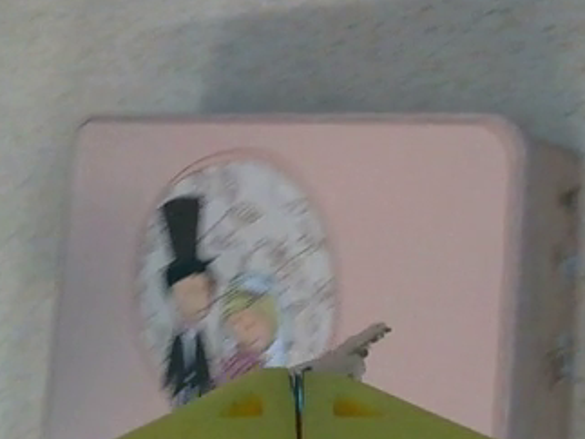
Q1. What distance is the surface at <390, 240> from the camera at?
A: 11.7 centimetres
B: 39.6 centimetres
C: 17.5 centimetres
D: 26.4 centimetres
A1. D

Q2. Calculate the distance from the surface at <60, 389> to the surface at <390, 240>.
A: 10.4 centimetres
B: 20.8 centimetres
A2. B

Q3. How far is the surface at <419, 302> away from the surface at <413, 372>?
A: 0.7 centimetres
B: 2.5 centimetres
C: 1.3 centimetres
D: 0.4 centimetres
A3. B

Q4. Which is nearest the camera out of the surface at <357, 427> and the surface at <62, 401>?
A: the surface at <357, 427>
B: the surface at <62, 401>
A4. A

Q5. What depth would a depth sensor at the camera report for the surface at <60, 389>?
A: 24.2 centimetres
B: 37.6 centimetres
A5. B

